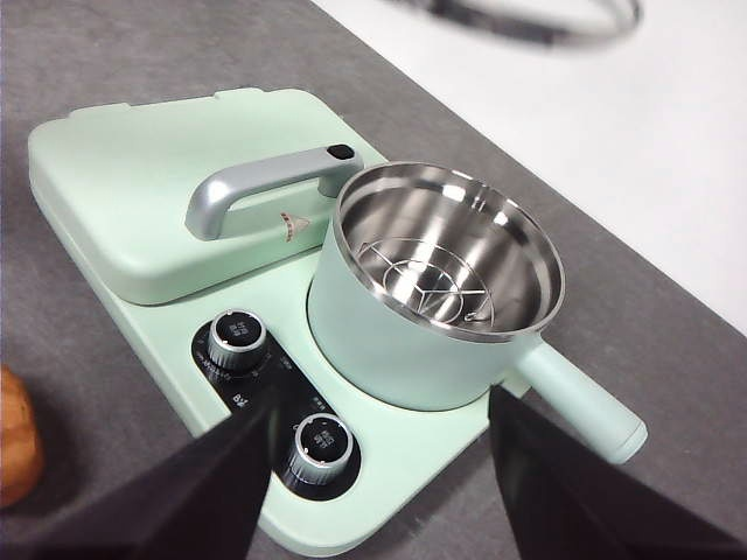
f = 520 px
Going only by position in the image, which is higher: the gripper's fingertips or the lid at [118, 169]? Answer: The lid at [118, 169].
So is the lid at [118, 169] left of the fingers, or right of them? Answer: Left.
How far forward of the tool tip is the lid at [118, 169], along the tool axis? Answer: Approximately 10.1 in.
